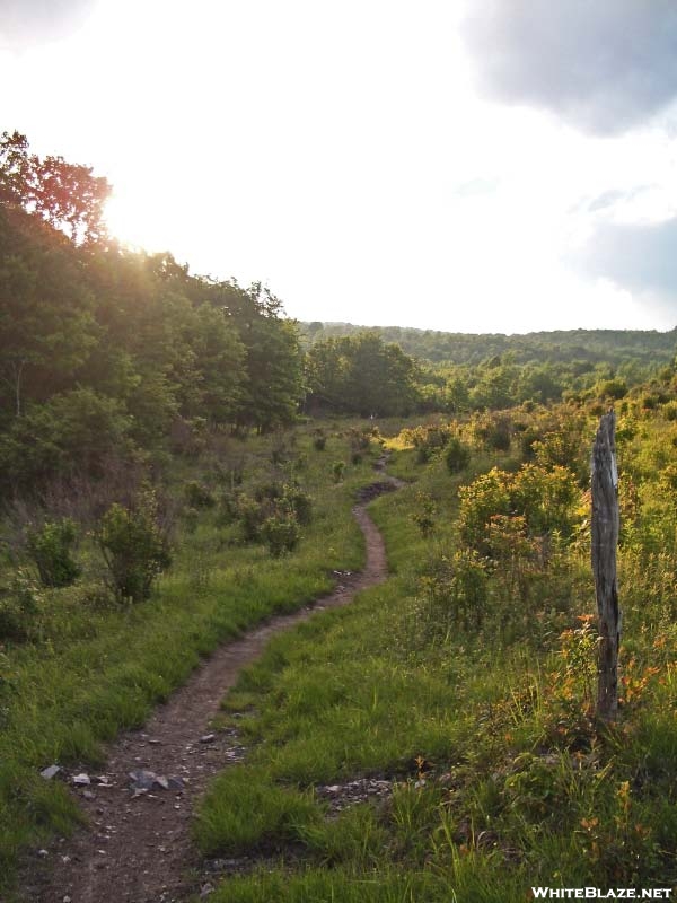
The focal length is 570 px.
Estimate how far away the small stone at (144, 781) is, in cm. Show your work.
Opposite edges: (128, 778), (157, 778)
Actual size ≈ 27.6 cm
Size in the image = 157 − 128 = 29 px
Distance from the camera = focal length × actual size ÷ size in the image = 570 × 27.6 ÷ 29 = 542.5 cm
